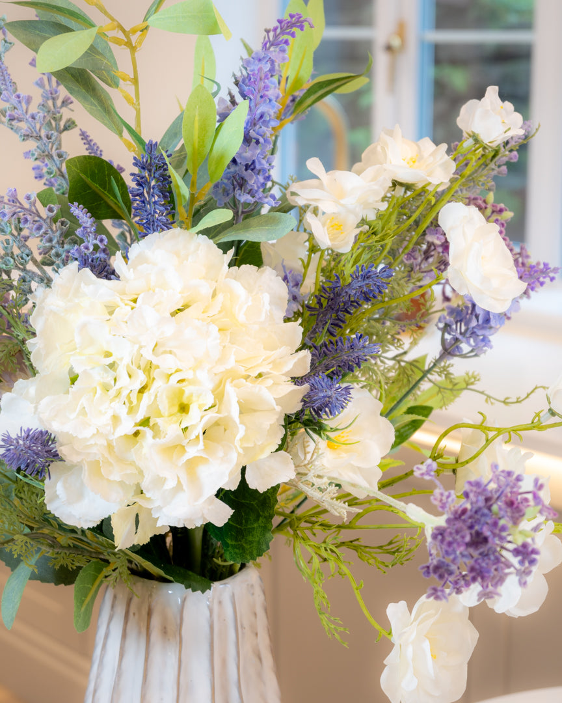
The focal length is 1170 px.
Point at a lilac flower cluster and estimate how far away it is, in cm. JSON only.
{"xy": [257, 122], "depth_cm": 65.7}
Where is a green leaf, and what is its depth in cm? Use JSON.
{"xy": [51, 29], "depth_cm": 69.9}
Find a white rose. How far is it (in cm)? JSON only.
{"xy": [479, 258], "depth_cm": 67.0}
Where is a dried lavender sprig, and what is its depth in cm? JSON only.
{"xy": [151, 191], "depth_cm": 65.4}
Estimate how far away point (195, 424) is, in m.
0.607
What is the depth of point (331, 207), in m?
0.689
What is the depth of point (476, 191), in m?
0.763
